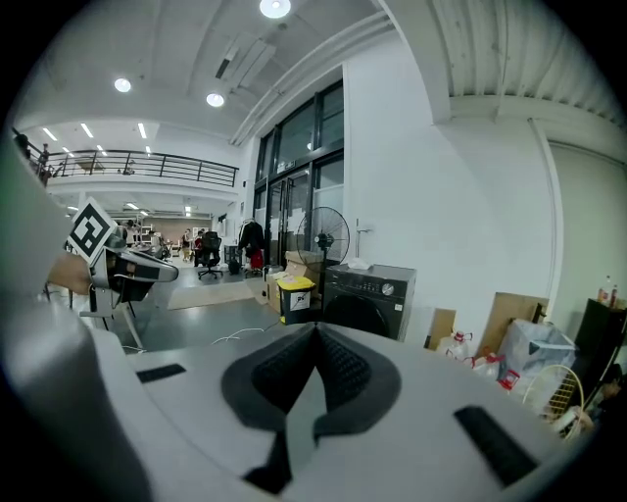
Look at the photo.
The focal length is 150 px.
Could you tell me how far apart pixel (355,221) and the knob seen at (387,289) really are, in meters?

approximately 1.16m

Could you tell me how far apart pixel (386,245) and pixel (441,337) really are, in meters?

approximately 1.11m

Could you tell me how far apart pixel (249,308) and pixel (188,320) really are, in meters?

approximately 0.87m

Could you tell me how far apart pixel (429,328) and pixel (411,131) really are, in meters?

approximately 2.05m

Of pixel (249,308) and the knob seen at (387,289), which is a longer way from the camera?

pixel (249,308)

How far away from the viewer does pixel (441,337) sit, in meters?

approximately 1.05m

